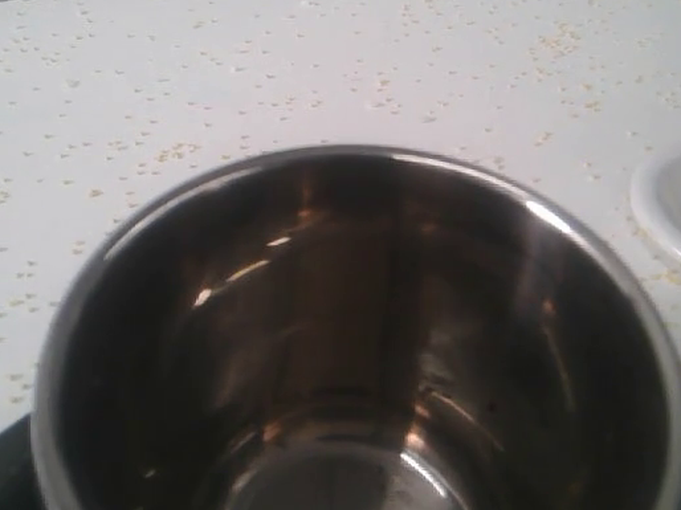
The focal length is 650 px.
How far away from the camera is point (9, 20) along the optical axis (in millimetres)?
301

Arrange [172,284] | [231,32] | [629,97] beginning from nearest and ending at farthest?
[172,284]
[629,97]
[231,32]

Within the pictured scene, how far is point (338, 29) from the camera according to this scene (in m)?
0.285

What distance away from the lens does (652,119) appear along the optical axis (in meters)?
0.228

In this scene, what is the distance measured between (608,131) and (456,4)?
109 mm

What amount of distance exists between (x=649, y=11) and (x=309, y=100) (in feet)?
0.521

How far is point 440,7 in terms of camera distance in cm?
29.5

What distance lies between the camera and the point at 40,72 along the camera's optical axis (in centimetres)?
26.7

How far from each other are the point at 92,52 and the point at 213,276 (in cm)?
21.1

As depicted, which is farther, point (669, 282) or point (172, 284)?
point (669, 282)

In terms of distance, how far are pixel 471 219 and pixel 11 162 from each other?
0.603 feet

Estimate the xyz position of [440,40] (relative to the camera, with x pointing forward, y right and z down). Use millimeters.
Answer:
(274, 42, -91)

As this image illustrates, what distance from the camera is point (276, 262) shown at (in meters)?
0.111

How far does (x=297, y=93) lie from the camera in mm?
250

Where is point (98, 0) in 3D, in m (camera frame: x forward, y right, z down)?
(0.312, -0.117, -0.124)

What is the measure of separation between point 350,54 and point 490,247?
0.615 ft

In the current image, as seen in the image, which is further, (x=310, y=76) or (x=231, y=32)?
(x=231, y=32)

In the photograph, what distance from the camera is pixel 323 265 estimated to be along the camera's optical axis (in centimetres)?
11.2

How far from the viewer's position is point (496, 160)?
21.6 cm

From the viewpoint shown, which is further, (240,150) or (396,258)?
(240,150)

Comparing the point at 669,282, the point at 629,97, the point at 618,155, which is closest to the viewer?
the point at 669,282

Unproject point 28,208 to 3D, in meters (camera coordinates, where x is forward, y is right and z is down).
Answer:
(0.207, -0.099, -0.015)

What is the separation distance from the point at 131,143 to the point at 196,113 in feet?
0.089
